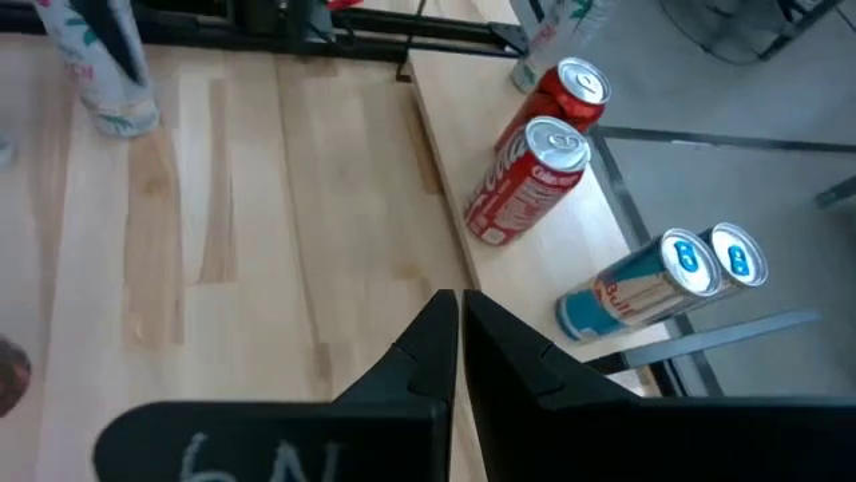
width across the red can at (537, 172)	62 millimetres.
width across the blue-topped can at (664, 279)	52 millimetres.
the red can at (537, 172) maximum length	127 millimetres.
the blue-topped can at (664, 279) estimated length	136 millimetres.
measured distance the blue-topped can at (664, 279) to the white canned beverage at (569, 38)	300 millimetres.
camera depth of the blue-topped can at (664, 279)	300 millimetres.
